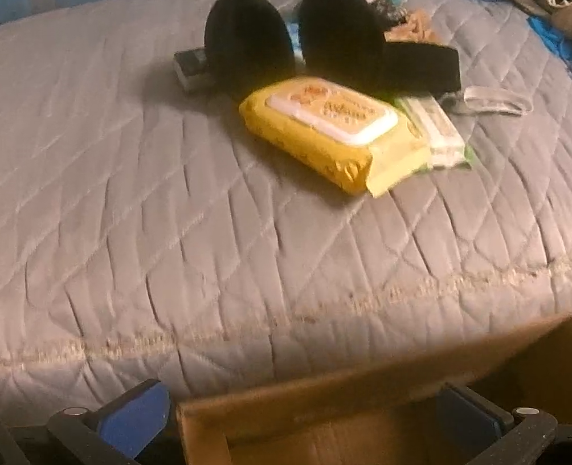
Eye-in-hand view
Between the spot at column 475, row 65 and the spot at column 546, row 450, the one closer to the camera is the spot at column 546, row 450.
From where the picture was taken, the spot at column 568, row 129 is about 39.5cm away.
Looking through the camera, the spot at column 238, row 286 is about 26.2cm away.
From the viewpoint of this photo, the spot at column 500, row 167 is 33.9cm away.
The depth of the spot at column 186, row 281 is 26.0cm.
